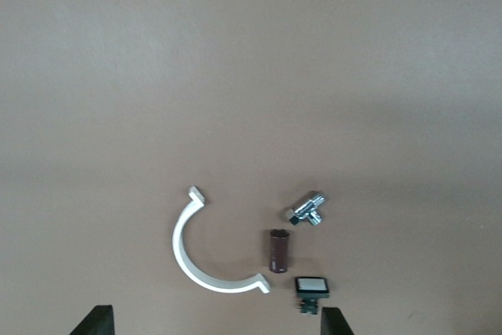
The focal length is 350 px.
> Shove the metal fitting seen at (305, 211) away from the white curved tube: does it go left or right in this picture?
right
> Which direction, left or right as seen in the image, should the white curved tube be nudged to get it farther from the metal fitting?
left
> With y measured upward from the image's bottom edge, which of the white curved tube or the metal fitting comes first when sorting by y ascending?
the white curved tube
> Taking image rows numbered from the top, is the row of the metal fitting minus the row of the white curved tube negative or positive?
negative
